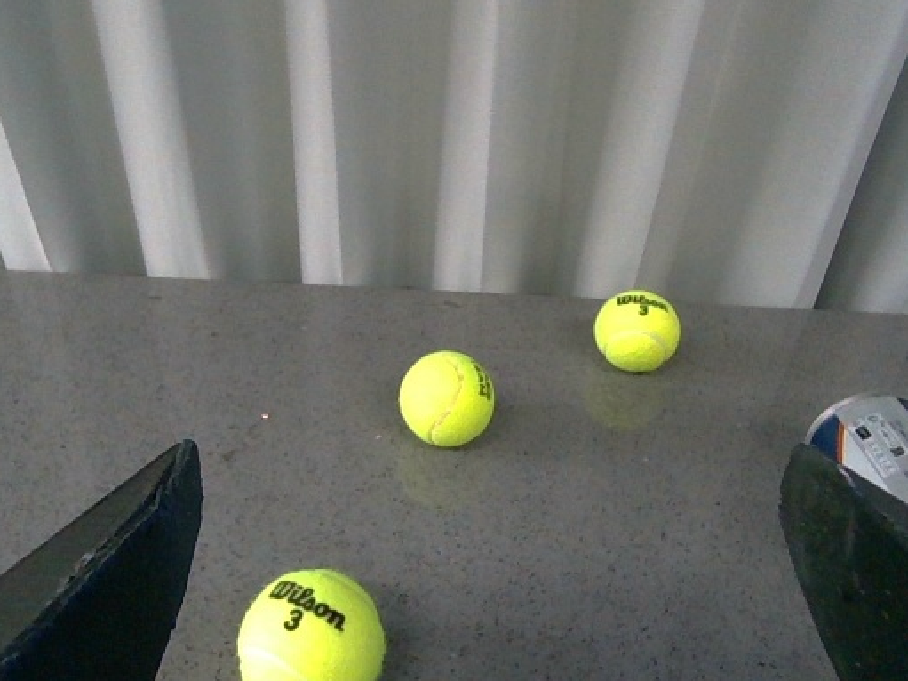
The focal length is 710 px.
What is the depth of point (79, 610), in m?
0.070
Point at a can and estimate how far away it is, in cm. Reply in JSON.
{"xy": [880, 436], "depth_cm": 38.7}
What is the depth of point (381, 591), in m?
0.400
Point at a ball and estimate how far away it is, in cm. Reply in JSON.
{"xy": [311, 640], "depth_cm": 30.7}
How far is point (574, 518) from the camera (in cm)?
45.6
